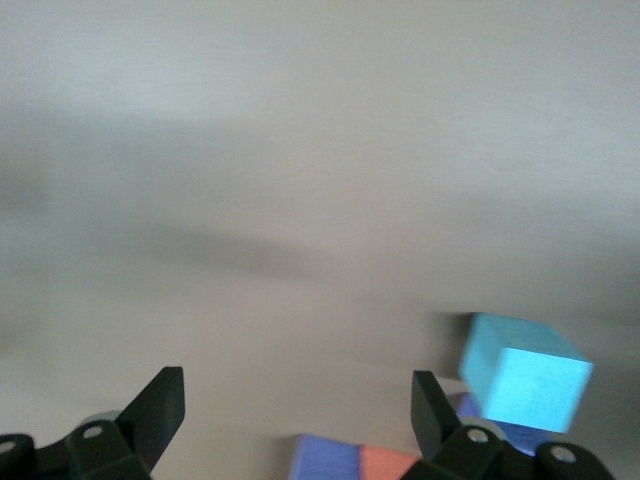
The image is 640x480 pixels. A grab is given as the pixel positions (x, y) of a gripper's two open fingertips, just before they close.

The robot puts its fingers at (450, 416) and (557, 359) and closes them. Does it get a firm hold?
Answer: No

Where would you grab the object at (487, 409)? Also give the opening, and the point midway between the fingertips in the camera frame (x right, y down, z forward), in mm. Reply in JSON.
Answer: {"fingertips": [[465, 396], [574, 337]], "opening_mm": 90, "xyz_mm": [146, 92, 287]}

